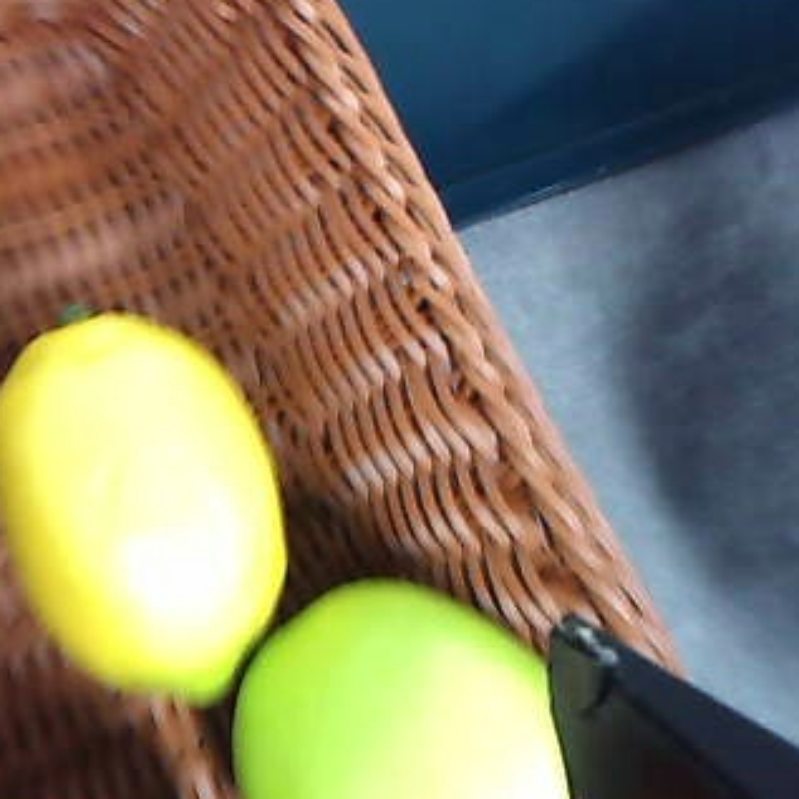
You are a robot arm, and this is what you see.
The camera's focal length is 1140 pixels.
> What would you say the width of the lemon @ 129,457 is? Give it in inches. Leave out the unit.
2.1
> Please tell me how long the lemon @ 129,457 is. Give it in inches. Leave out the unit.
3.1
